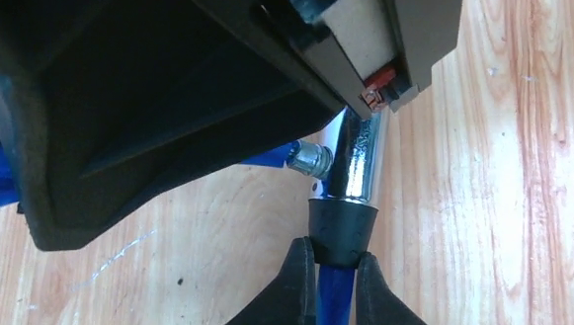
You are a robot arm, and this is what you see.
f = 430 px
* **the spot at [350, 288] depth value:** 12 cm.
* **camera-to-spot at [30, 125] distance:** 7 cm.
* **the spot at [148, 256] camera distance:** 18 cm.
